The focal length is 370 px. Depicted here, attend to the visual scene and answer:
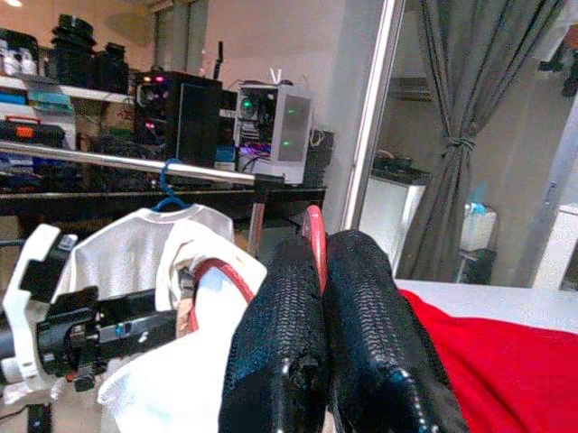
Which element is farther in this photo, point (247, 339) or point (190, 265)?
point (190, 265)

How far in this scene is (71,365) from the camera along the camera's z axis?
0.899 feet

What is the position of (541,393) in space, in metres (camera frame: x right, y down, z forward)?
(0.332, 0.238, 0.477)

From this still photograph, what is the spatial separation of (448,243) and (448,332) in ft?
3.16

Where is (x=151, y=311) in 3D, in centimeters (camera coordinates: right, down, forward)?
(-12.3, 8.9, 32.4)

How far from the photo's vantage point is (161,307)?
311 mm

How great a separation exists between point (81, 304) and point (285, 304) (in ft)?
0.93

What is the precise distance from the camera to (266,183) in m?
0.73

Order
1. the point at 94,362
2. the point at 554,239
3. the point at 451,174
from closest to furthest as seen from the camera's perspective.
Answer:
1. the point at 94,362
2. the point at 554,239
3. the point at 451,174

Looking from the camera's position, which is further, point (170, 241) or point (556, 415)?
point (556, 415)

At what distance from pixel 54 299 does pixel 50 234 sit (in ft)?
0.17

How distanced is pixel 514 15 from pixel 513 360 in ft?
4.26

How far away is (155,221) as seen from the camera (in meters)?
0.71

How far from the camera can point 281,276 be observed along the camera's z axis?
2.79 inches

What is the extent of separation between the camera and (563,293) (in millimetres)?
880

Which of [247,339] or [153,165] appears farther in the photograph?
[153,165]

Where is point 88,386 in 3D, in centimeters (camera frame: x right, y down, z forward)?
(-15.8, 13.7, 28.5)

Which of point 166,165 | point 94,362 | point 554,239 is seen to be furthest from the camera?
point 554,239

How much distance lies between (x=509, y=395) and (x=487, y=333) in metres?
0.18

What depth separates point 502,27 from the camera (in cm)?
133.5

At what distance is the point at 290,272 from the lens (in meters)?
0.07

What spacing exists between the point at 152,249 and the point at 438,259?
1.20 m

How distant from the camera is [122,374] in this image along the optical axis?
244 millimetres
